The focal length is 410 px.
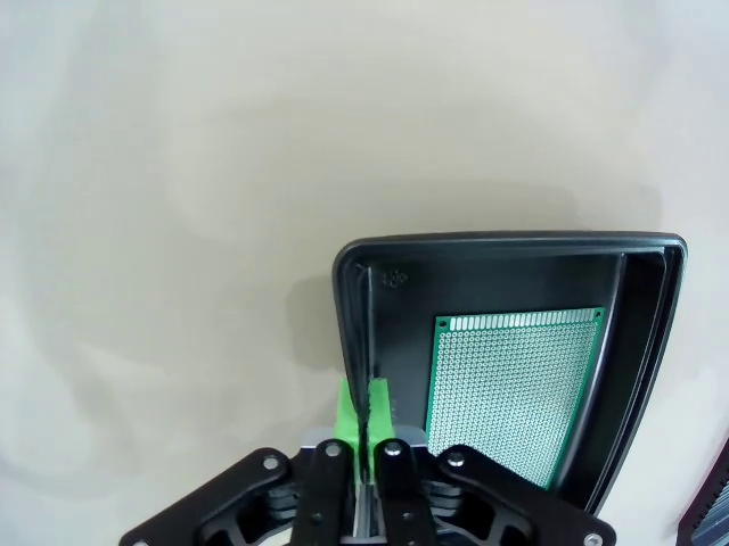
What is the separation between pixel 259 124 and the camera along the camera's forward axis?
0.128 metres

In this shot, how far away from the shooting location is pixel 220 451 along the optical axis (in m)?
0.173

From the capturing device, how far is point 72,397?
0.158 metres

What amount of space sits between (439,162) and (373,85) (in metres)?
0.035

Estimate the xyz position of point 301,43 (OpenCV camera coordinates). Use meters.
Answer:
(-0.021, -0.078, 0.120)

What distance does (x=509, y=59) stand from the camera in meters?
0.126

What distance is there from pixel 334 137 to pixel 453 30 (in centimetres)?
5.7

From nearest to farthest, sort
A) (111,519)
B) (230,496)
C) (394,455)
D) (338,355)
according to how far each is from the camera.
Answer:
(230,496) < (394,455) < (338,355) < (111,519)

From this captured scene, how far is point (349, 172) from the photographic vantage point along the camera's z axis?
0.136m

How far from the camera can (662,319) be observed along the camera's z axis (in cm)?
13.7

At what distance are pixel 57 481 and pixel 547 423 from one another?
28.5 centimetres

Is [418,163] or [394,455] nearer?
[394,455]

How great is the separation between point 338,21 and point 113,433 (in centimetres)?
20.6

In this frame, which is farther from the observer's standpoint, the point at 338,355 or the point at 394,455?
the point at 338,355

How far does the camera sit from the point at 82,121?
11.9 cm

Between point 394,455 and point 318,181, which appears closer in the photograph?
point 394,455

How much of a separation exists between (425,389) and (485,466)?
0.218 feet

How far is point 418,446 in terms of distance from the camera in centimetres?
11.8

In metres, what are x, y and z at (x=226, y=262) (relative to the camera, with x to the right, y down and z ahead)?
(-0.050, -0.006, 0.143)

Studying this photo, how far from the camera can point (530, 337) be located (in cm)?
16.3

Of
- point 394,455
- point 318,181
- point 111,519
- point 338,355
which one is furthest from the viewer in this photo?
point 111,519

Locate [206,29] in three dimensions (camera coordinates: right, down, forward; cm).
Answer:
(-5.4, -8.5, 11.4)

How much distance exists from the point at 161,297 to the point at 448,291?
11.0cm
